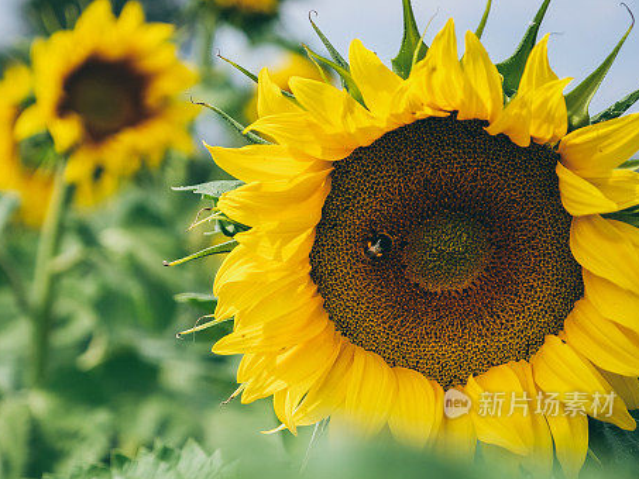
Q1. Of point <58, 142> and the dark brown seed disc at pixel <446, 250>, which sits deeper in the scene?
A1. Point <58, 142>

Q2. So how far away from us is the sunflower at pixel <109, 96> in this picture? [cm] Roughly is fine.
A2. 150 centimeters

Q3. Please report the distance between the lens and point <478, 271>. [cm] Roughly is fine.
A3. 74 centimeters

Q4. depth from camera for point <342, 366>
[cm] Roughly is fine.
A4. 73 centimeters

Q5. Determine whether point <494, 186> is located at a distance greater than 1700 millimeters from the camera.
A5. No

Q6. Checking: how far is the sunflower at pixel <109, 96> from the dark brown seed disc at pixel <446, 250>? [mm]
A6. 824 millimeters

